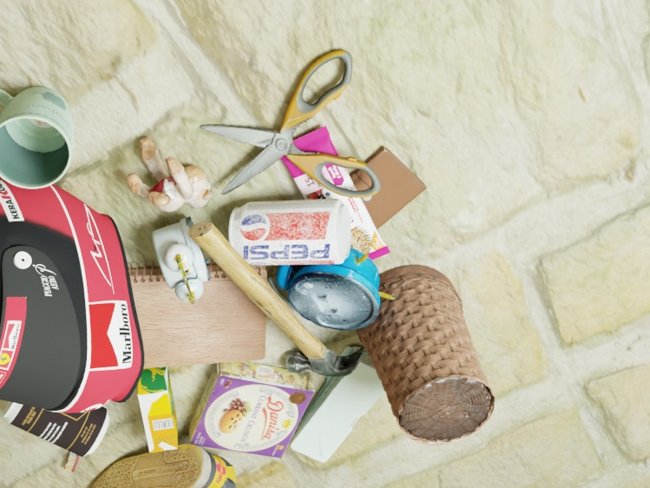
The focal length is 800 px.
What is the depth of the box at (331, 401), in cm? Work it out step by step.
Endpoints: (369, 358), (293, 450)
True span ≈ 17.6 cm
Span in pixels = sqrt((369 - 293)^2 + (450 - 358)^2) = 119 px
Distance from the camera = focal length * true span / span in pixels = 800 * 17.6 / 119 = 118.3 cm
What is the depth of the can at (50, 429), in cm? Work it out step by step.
Endpoints: (3, 416), (109, 422)
True span ≈ 14.4 cm
Span in pixels = sqrt((109 - 3)^2 + (422 - 416)^2) = 106 px
Distance from the camera = focal length * true span / span in pixels = 800 * 14.4 / 106 = 108.7 cm
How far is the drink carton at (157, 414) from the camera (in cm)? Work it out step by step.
Endpoints: (150, 368), (164, 450)
True span ≈ 11.8 cm
Span in pixels = sqrt((164 - 150)^2 + (450 - 368)^2) = 83 px
Distance from the camera = focal length * true span / span in pixels = 800 * 11.8 / 83 = 113.7 cm
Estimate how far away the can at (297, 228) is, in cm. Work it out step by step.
Endpoints: (228, 234), (350, 231)
True span ≈ 14.8 cm
Span in pixels = sqrt((350 - 228)^2 + (234 - 231)^2) = 122 px
Distance from the camera = focal length * true span / span in pixels = 800 * 14.8 / 122 = 97.0 cm
